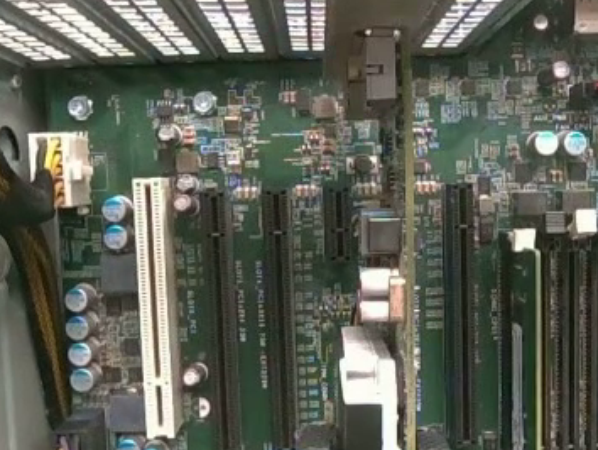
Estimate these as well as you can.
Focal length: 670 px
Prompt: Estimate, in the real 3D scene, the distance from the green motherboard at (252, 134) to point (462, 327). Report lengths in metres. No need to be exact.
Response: The Euclidean distance from the green motherboard at (252, 134) to point (462, 327) measures 0.10m.

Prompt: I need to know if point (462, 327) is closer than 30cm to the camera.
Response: yes

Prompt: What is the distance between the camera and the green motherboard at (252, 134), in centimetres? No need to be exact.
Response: In this image, the depth of the green motherboard at (252, 134) is roughly 23cm.

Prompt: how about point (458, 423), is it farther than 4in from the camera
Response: yes

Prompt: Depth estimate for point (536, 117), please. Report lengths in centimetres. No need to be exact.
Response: Looking through the camera, point (536, 117) is about 22cm away.

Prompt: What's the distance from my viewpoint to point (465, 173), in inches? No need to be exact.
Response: Point (465, 173) is at a depth of 9in.

